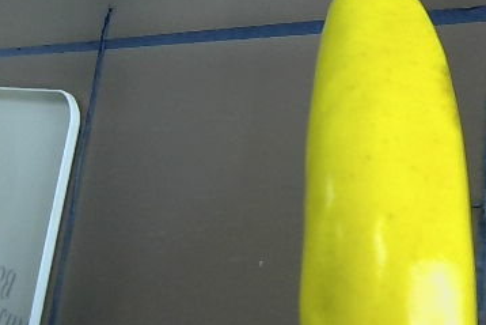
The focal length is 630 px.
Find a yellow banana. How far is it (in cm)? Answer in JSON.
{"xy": [387, 267], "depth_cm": 12.1}
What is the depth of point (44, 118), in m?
0.647
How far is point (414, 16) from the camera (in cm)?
16.6
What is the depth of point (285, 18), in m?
0.470
